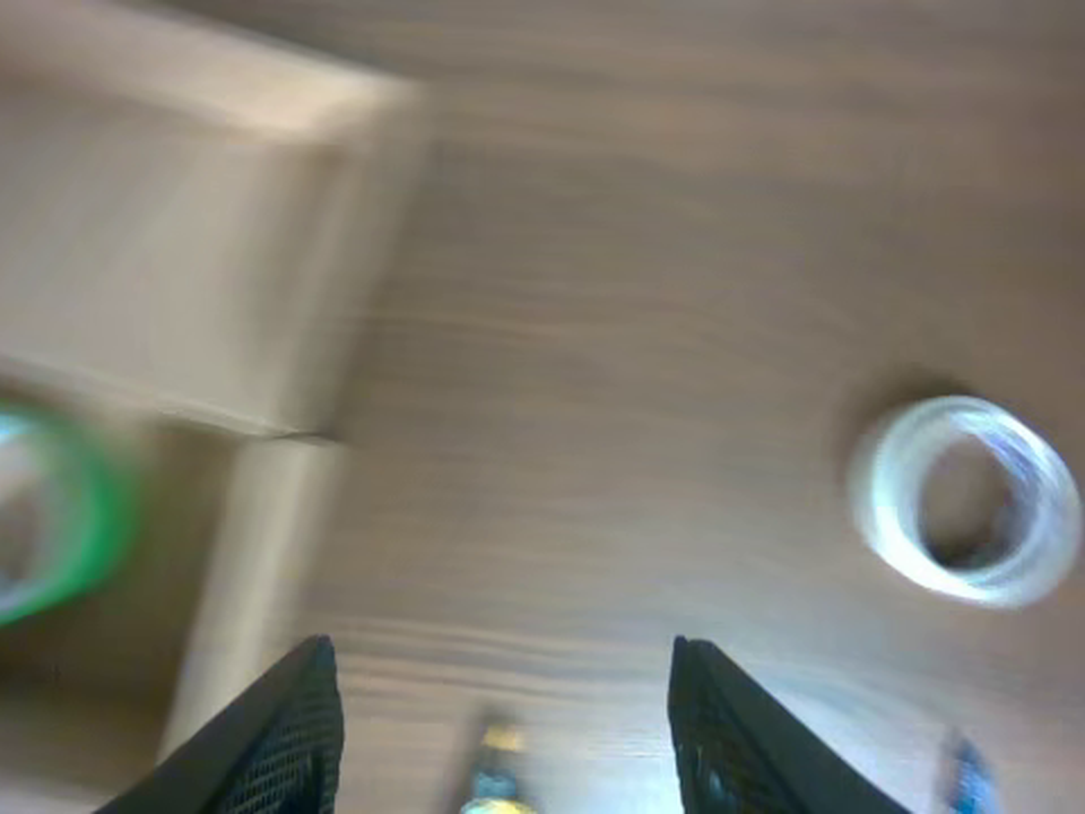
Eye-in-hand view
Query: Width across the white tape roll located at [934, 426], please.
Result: approximately 12.4 centimetres
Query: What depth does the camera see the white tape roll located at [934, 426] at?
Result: approximately 37.6 centimetres
